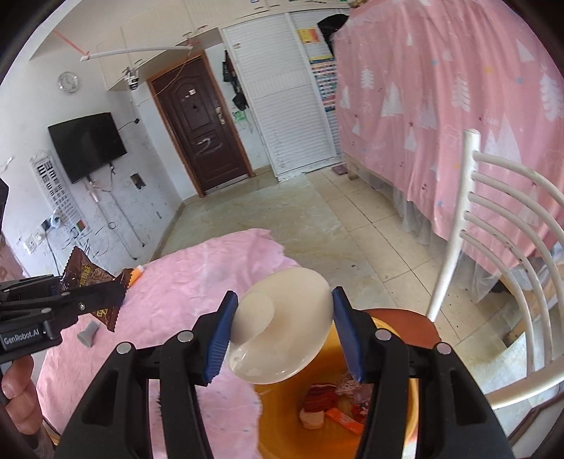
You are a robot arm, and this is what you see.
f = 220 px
How far is the surface at [288, 194] from me, looking through this camera? Roughly is fine. Reply in plain English.
Somewhere near 2.2 meters.
Tell me how far into the scene the surface at [153, 248] sits, measured from the camera. Roughly is fine. Reply in plain English.
Around 2.0 meters.
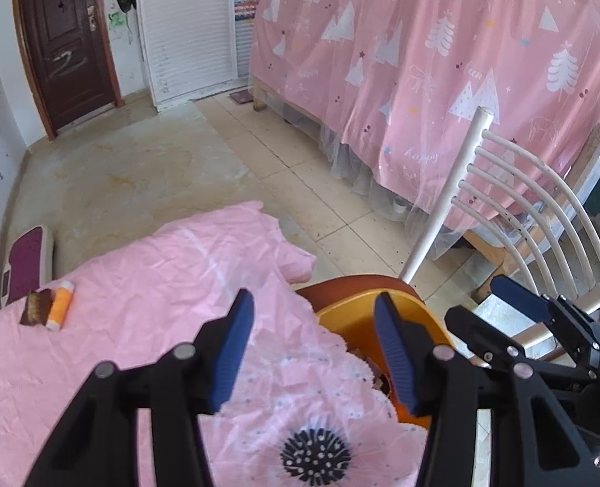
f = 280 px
How far is the surface at [75, 158] from me, looking through this camera? Roughly is fine. Reply in plain English.
Somewhere near 1.6 meters.
Tell me how far into the scene the surface at [385, 171] sits, measured from the camera. Roughly is fine. Reply in plain English.
Around 1.1 meters.
